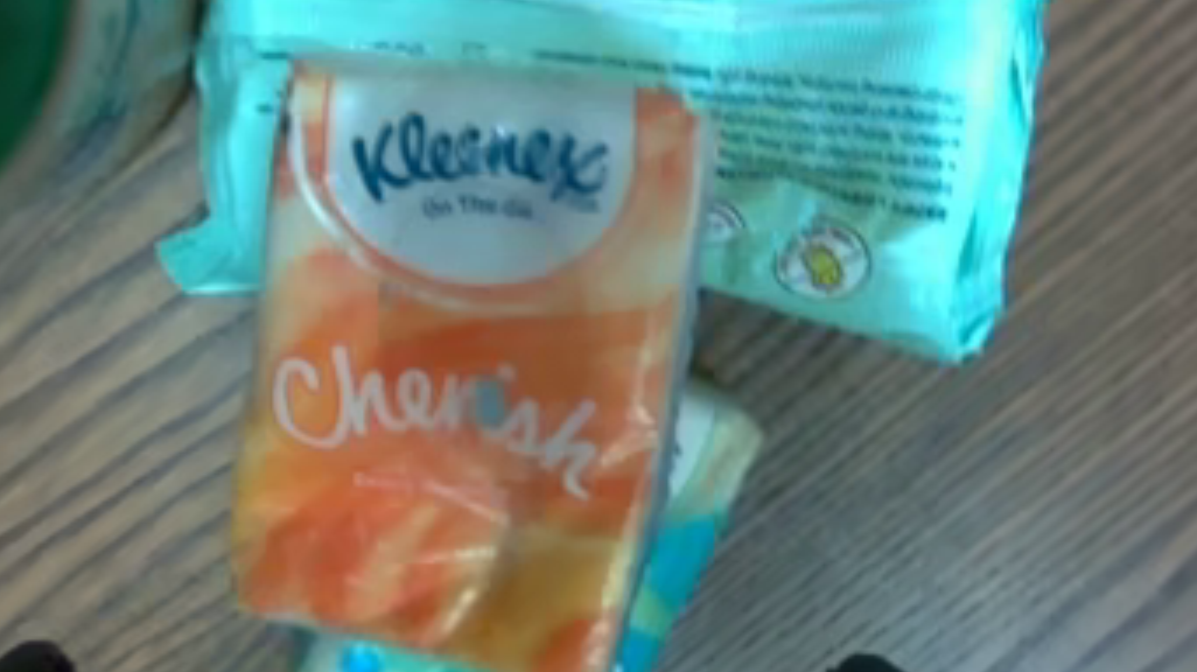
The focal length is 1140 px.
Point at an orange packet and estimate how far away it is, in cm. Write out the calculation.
Pixel: (484, 190)
Edge pixels: (425, 652), (507, 70)
Apparent size = sqrt((507 - 425)^2 + (652 - 70)^2) = 588 px
Actual size ≈ 7.5 cm
Distance from the camera = focal length * actual size / apparent size = 1140 * 7.5 / 588 = 14.5 cm
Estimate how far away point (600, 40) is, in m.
0.16
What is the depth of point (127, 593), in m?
0.20
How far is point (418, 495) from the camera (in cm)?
14.2
